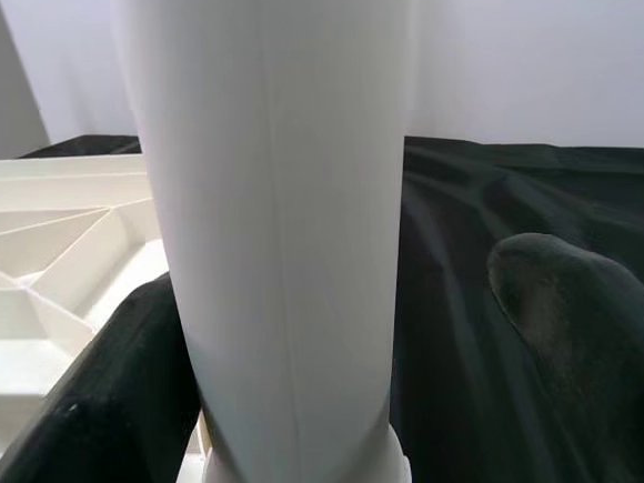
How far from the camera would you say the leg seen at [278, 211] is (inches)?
Maybe 2.1 in.
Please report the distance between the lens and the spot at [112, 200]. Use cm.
Estimated at 36.8 cm.
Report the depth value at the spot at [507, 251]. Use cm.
About 9.4 cm from the camera.
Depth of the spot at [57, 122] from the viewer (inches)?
Around 29.2 in.
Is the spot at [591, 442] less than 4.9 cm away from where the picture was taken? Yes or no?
no
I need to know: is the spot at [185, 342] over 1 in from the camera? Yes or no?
yes
